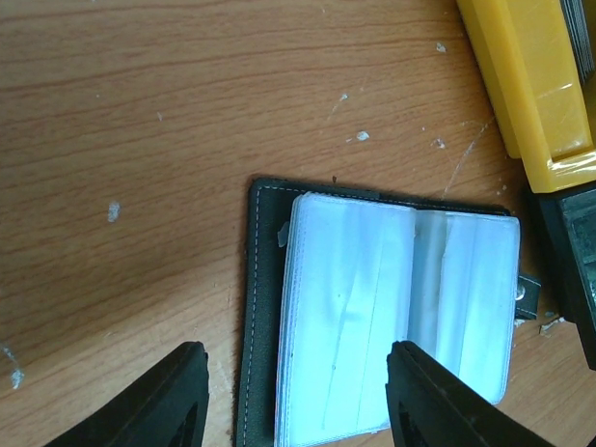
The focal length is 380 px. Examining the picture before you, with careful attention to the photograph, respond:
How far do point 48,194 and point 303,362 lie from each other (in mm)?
100

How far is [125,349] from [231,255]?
0.05m

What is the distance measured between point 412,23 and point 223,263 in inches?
5.53

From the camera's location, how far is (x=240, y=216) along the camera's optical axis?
0.14 meters

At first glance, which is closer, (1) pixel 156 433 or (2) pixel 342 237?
(1) pixel 156 433

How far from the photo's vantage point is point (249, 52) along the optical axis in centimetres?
13.7

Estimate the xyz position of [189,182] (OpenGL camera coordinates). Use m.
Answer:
(-0.037, 0.014, -0.128)

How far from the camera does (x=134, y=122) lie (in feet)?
0.39

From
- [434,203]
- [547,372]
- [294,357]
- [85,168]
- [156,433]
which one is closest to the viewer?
[156,433]

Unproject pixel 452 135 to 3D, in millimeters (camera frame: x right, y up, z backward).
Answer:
(79, 45, -193)

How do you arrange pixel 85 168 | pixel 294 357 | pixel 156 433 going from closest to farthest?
pixel 156 433 → pixel 85 168 → pixel 294 357

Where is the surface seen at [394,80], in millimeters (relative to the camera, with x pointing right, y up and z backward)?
(44, 65, -172)

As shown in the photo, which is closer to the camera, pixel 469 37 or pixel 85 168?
pixel 85 168

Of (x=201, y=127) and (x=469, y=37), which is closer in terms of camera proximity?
(x=201, y=127)

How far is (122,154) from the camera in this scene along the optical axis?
0.12 m

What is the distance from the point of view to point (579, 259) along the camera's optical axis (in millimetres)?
191

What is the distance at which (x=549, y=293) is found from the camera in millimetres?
243

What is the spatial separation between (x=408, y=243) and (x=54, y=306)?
0.13 metres

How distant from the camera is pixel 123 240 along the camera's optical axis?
118 mm

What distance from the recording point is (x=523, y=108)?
169 millimetres

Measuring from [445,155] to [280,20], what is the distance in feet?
0.34

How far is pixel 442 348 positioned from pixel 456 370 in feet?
0.06

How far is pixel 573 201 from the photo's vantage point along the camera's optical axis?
0.18 m
